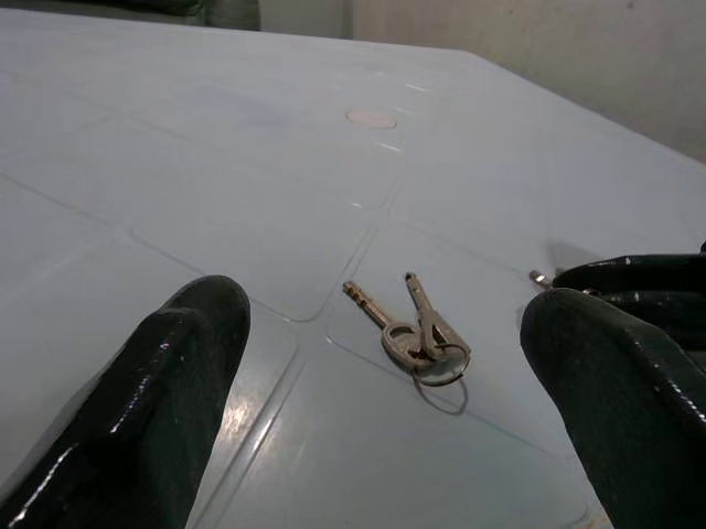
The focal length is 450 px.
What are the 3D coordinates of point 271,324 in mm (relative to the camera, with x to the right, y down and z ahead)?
(-34, 25, 182)

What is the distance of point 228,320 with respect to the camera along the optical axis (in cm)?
9.0

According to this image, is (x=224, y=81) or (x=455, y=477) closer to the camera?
(x=455, y=477)

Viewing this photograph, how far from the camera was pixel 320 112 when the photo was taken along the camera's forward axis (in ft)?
1.368

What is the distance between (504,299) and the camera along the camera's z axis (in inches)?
8.55

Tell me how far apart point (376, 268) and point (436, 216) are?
0.244ft

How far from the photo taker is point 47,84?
37.8 cm

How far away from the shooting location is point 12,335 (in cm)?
15.8

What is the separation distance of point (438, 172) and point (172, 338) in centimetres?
29.6

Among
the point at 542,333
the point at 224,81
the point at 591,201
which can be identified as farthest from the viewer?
the point at 224,81

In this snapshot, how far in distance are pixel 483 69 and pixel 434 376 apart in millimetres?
762

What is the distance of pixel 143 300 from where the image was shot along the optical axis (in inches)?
7.20

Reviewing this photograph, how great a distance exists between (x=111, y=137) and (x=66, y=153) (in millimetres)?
38

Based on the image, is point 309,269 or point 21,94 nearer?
point 309,269

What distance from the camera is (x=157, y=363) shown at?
0.065 meters

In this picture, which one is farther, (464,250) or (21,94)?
(21,94)

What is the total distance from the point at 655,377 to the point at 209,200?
0.236 m

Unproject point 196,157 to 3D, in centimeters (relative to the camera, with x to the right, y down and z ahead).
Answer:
(-10.8, -7.1, 30.1)

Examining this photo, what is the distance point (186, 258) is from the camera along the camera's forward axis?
209 millimetres

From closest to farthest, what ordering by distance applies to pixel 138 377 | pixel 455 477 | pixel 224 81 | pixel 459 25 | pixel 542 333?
pixel 138 377 → pixel 542 333 → pixel 455 477 → pixel 224 81 → pixel 459 25

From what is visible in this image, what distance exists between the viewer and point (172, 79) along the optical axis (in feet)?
1.446

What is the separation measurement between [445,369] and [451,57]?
776mm

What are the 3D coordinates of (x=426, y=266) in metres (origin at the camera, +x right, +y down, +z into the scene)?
(0.035, 0.002, 0.231)
